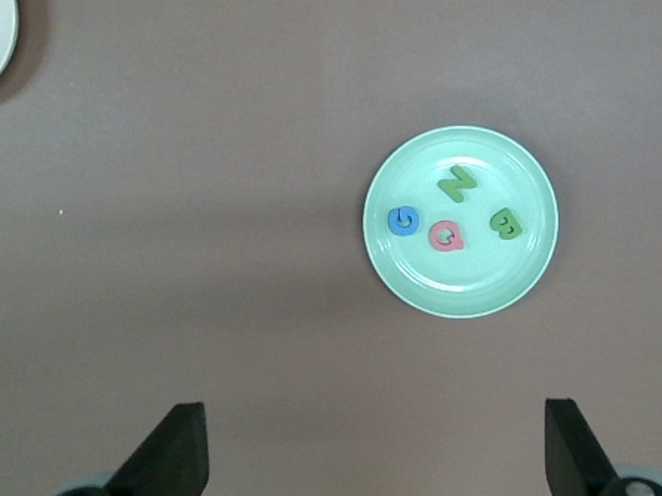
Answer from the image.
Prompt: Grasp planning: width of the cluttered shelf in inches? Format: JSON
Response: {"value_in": null}

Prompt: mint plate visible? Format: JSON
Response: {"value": true}

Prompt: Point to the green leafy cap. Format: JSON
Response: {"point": null}

